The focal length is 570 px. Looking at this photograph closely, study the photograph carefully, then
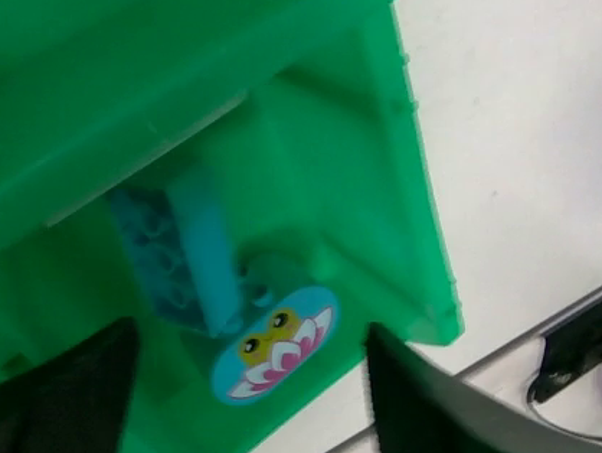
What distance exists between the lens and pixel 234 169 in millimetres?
216

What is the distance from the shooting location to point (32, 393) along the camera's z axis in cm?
9.0

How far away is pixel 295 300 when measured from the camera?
8.70 inches

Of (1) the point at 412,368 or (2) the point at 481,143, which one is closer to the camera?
(1) the point at 412,368

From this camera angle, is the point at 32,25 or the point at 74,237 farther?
the point at 74,237

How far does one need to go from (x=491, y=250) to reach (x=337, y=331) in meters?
0.140

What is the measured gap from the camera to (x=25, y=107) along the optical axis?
124 millimetres

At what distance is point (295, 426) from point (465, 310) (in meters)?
0.130

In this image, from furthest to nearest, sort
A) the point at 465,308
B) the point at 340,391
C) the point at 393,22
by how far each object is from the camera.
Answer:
the point at 465,308 → the point at 340,391 → the point at 393,22

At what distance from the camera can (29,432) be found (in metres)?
0.087

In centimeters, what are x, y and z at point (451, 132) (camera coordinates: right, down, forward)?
(7.2, -4.5, 27.8)

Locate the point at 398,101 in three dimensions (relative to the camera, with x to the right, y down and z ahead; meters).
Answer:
(0.025, -0.031, 0.147)

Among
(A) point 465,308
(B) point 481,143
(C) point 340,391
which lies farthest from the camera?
(A) point 465,308

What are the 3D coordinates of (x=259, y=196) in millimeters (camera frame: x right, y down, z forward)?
(-17, -12, 228)

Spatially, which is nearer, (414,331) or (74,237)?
(74,237)

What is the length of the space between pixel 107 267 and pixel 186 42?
110mm

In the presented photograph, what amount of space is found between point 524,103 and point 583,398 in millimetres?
373

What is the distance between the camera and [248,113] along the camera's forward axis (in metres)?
0.208

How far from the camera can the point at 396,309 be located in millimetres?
229

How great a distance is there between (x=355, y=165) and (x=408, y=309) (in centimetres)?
7.0

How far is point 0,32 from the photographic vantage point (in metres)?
0.153

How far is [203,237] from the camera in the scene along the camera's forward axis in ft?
0.587

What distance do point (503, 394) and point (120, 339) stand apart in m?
0.366
